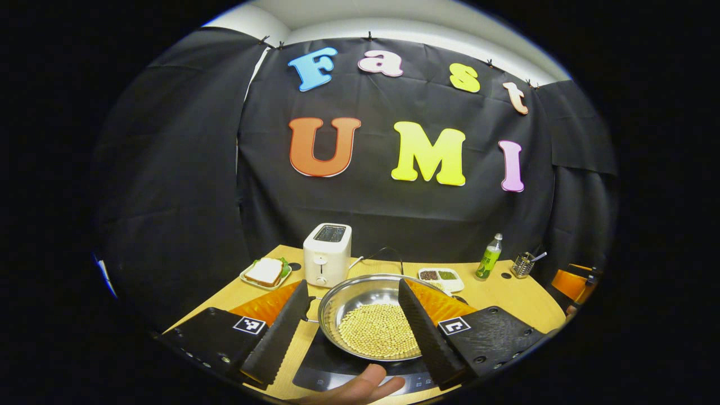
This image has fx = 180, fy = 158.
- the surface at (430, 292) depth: 11.1 cm
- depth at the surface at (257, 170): 70.7 cm
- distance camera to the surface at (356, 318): 29.5 cm
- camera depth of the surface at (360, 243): 74.6 cm
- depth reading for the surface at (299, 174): 71.2 cm
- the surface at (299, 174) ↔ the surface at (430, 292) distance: 70.8 cm
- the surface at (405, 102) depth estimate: 64.5 cm
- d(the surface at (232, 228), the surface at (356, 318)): 70.9 cm
